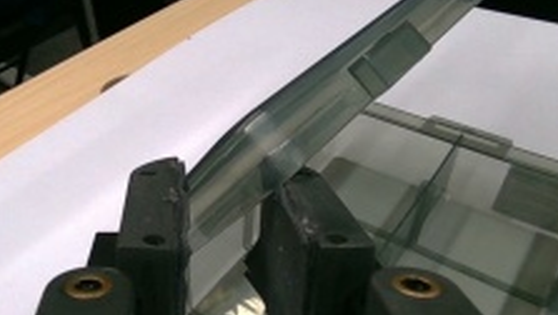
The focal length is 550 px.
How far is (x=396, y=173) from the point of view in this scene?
0.32 m

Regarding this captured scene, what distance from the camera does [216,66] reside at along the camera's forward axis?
1.368 ft

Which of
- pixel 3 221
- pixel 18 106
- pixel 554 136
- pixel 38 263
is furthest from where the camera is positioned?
pixel 18 106

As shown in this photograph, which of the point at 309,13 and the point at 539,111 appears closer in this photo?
the point at 539,111

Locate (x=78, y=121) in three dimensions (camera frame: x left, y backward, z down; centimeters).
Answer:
(13.4, -35.2, -2.5)

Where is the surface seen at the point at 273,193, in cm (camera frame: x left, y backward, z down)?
(0.1, -9.8, 0.7)

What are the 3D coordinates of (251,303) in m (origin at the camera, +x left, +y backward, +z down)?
(0.013, -0.243, 0.066)

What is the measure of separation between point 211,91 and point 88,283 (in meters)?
0.33

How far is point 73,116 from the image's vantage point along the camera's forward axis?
13.99 inches

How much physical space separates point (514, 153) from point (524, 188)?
1.8 centimetres

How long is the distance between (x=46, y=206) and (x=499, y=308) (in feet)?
0.76

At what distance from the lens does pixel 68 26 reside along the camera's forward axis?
1127 mm

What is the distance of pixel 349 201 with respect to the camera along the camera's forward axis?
0.30 metres

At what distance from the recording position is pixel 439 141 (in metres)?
0.30

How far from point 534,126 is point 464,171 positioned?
0.10m

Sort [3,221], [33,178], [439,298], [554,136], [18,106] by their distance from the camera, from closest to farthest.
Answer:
[439,298]
[3,221]
[33,178]
[554,136]
[18,106]

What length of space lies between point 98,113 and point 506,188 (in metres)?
0.25

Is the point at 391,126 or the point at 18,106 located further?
the point at 18,106

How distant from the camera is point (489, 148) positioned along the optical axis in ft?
0.94

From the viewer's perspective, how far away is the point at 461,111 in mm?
383

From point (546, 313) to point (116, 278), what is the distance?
8.96 inches

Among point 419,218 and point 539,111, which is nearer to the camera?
point 419,218

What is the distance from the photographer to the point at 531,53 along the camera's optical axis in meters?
0.46
